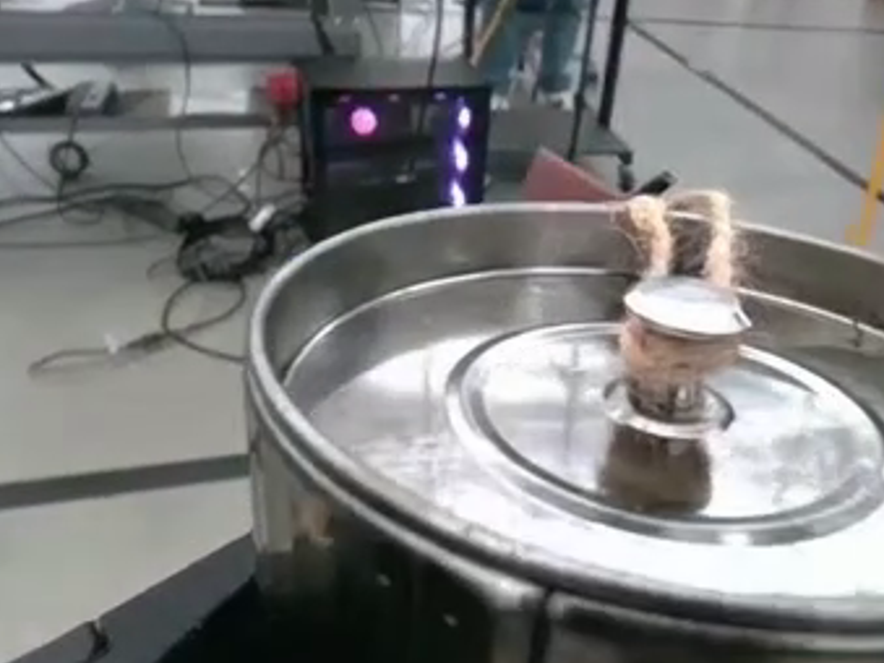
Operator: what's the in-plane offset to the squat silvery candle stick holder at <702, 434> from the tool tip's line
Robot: right: 0.4 inches, up: 0.8 inches
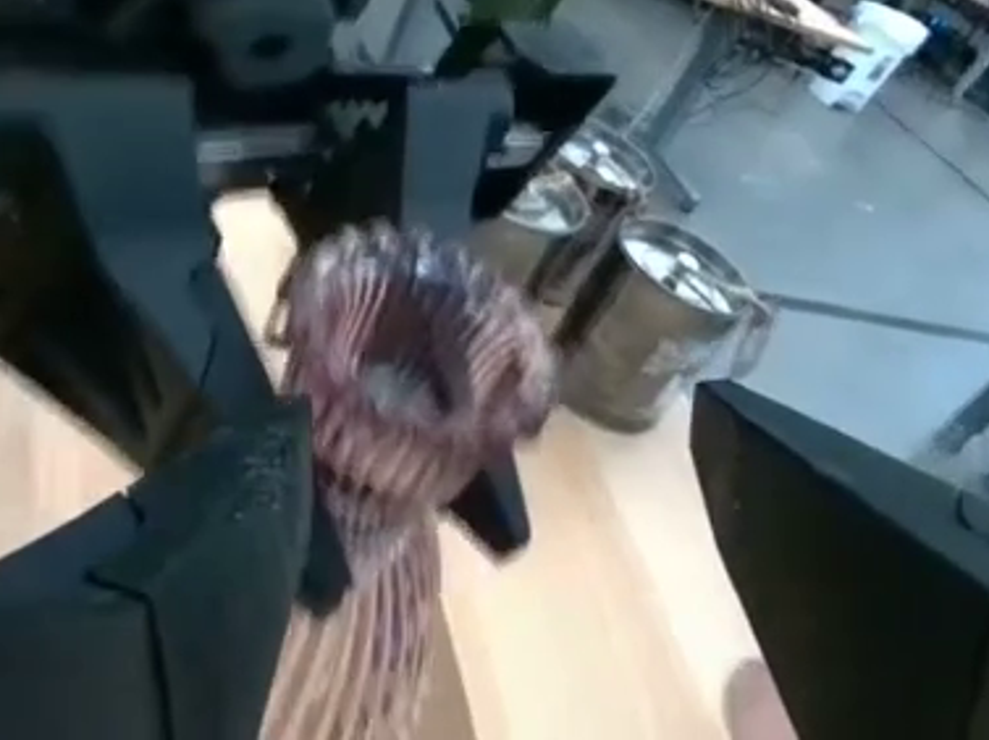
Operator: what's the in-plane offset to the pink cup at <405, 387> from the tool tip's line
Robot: left: 0.5 inches, up: 0.0 inches
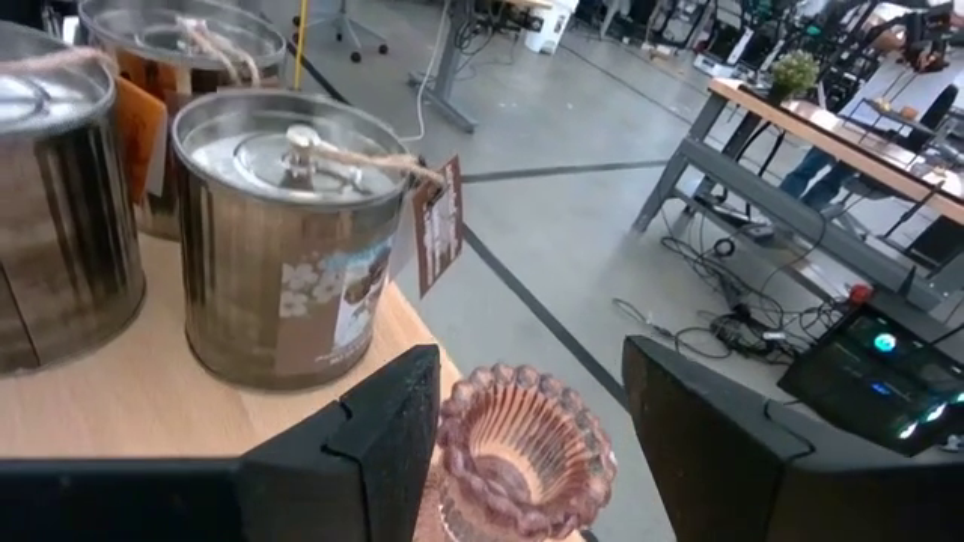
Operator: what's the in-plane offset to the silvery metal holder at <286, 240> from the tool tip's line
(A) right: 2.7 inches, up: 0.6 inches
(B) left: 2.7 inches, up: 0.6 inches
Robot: (B) left: 2.7 inches, up: 0.6 inches
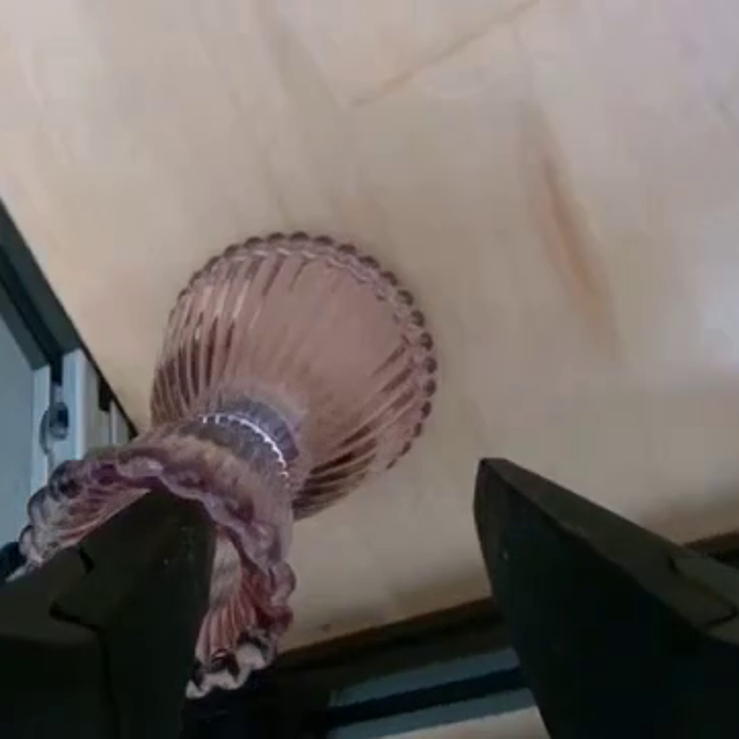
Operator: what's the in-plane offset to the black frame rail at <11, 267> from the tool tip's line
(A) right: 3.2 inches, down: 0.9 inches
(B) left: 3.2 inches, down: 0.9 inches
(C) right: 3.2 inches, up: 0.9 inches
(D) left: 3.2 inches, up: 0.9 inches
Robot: (D) left: 3.2 inches, up: 0.9 inches
